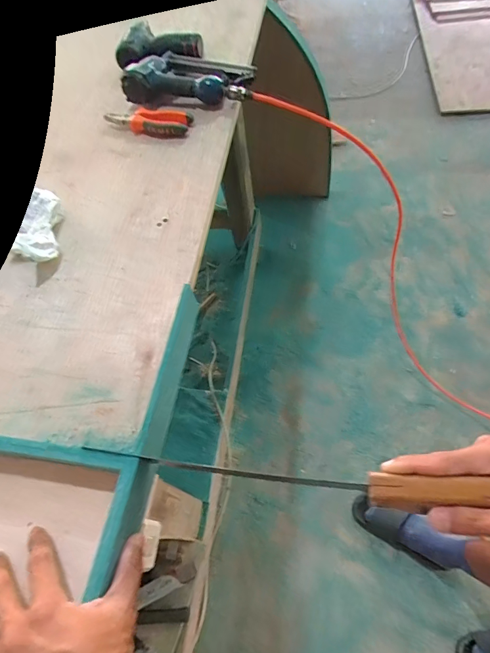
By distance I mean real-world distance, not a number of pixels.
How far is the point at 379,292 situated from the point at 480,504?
119.6 cm

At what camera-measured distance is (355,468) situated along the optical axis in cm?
111.3

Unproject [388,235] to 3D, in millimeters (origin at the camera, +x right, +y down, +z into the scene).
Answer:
(607, -384, 1556)

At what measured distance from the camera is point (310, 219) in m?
1.632

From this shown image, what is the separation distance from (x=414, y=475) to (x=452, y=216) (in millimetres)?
1497

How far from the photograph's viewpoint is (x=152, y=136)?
68.9 centimetres

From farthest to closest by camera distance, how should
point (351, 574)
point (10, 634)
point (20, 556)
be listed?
1. point (351, 574)
2. point (20, 556)
3. point (10, 634)

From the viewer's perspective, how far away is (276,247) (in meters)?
1.643

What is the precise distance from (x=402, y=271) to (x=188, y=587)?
1275 millimetres

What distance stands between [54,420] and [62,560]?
0.479 ft

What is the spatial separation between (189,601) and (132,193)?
2.789ft

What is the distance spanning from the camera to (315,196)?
168.8 centimetres

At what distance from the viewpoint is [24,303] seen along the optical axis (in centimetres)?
50.9

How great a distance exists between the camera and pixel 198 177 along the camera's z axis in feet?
2.005

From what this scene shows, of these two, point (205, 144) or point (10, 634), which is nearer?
point (10, 634)

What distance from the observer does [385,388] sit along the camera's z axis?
4.013 feet

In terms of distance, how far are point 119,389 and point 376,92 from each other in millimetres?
2226

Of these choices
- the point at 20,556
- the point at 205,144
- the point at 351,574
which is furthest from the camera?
the point at 351,574

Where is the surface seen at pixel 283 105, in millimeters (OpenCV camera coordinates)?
(70, -402, 670)

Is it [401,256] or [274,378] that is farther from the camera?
[401,256]

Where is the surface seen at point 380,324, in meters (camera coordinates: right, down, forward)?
(0.493, -0.008, 1.339)

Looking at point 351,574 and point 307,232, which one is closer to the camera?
point 351,574

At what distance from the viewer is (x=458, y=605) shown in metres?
0.910
